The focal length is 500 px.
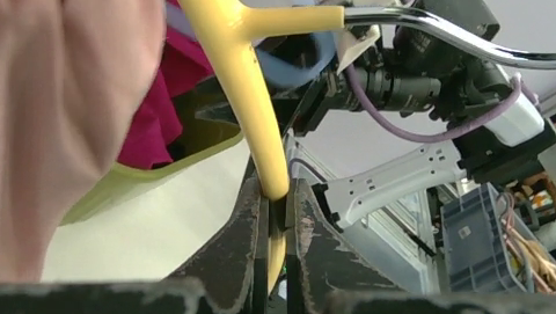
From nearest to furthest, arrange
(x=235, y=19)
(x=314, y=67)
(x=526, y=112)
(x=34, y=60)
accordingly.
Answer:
1. (x=235, y=19)
2. (x=34, y=60)
3. (x=314, y=67)
4. (x=526, y=112)

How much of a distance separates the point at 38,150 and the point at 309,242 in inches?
5.24

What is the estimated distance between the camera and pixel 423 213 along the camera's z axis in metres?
1.40

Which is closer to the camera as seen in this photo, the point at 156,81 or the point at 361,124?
the point at 156,81

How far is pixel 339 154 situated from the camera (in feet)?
3.52

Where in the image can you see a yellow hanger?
[228, 23]

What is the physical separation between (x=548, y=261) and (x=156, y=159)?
126.9 cm

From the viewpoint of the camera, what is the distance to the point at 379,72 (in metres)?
0.41

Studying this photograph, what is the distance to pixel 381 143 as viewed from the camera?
41.02 inches

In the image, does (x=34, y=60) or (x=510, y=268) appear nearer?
(x=34, y=60)

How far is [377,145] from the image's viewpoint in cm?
104.7

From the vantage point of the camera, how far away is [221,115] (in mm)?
434

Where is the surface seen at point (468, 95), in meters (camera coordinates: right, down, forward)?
(0.168, -0.055, 0.435)

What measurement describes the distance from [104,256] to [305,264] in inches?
22.08

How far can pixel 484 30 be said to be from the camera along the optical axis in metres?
0.37

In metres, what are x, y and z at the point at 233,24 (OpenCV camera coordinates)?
(-0.009, -0.025, 0.095)

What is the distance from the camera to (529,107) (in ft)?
1.86

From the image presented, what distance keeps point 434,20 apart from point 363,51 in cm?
5.8
